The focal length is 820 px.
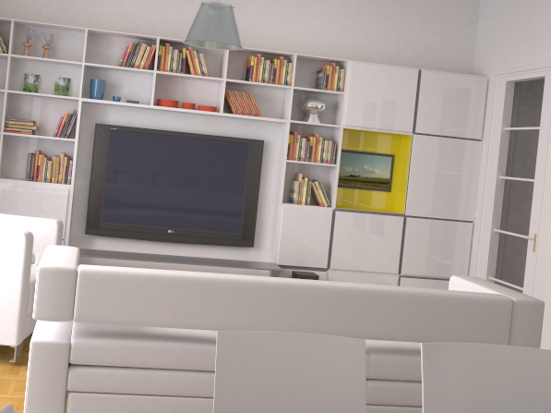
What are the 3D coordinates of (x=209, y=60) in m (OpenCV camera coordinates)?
(-0.66, -1.44, 8.00)

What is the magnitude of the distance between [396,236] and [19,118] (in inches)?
152

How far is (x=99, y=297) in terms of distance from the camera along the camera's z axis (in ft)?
12.8

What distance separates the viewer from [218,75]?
8.04 m

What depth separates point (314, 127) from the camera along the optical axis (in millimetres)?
8297

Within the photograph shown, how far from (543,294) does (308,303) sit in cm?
367

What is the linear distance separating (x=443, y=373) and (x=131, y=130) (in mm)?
5648

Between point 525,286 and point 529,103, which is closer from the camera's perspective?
point 525,286

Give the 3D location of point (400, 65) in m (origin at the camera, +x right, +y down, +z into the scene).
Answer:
(1.30, -1.47, 8.53)

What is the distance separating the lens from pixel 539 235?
23.7 ft

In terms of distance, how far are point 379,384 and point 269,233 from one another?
412 cm

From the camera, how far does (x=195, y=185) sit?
7998mm

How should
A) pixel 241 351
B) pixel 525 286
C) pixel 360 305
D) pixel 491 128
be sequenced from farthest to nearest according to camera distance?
pixel 491 128, pixel 525 286, pixel 360 305, pixel 241 351

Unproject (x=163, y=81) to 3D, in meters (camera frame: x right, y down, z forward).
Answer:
(-1.09, -1.22, 7.93)

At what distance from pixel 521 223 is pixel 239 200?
2.86 metres

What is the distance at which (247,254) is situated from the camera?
8247 millimetres

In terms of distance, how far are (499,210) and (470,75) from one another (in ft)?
4.58

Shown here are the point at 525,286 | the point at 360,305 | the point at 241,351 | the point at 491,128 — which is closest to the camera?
the point at 241,351

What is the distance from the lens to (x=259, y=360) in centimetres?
254

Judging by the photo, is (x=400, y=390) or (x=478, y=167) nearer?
(x=400, y=390)

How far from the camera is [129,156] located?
7.84 m

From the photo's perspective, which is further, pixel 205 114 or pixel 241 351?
pixel 205 114

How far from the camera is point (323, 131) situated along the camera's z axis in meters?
8.32
